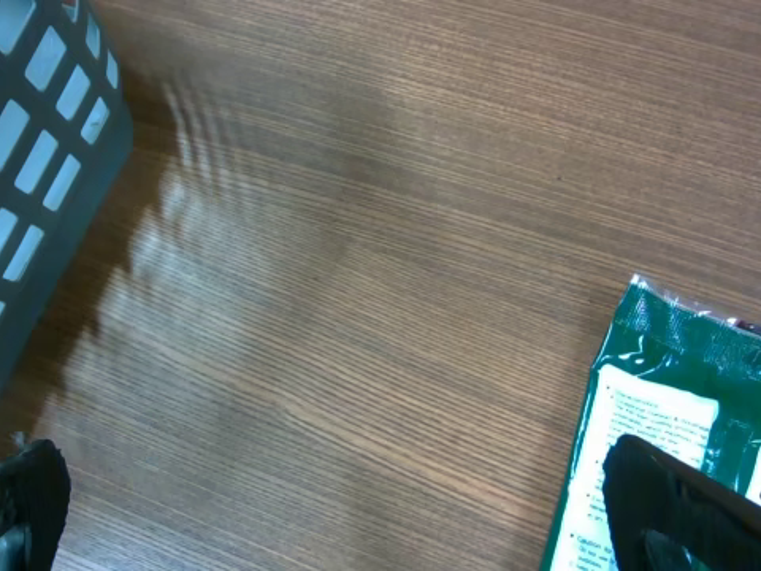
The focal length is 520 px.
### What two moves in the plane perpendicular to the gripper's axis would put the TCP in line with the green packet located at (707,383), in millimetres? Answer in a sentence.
It's 171 mm right and 71 mm down in the gripper's frame.

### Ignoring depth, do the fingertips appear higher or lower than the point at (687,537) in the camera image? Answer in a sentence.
In the camera image, the fingertips appear higher than the point at (687,537).

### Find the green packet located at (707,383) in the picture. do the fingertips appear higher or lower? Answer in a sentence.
In the picture, the fingertips appear lower than the green packet located at (707,383).

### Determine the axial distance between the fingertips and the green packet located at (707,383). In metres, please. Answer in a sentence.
The forward offset of the green packet located at (707,383) from the gripper's fingertips along the tool axis is 0.122 m.

